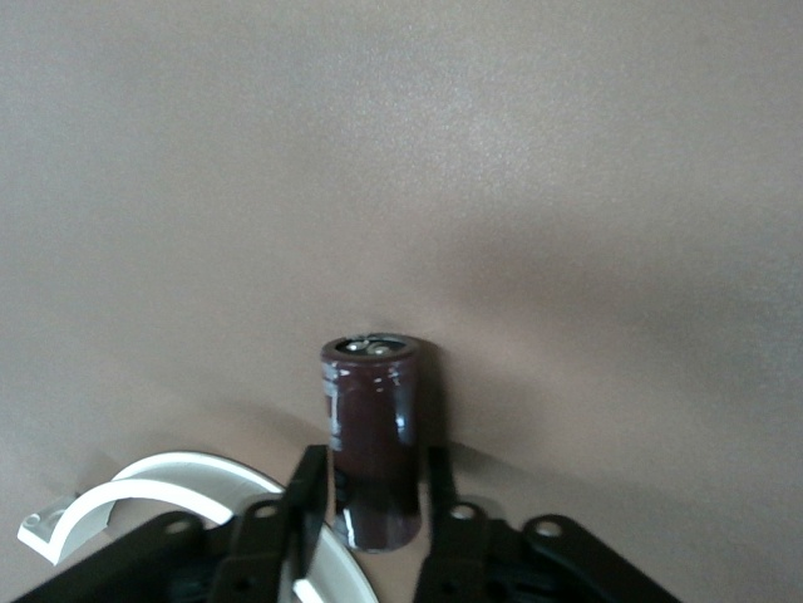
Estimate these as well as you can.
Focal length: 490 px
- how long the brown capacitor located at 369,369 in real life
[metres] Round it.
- around 0.06 m
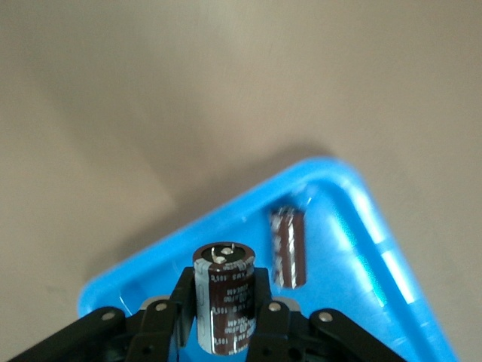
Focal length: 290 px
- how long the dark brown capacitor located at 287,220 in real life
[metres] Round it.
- around 0.06 m
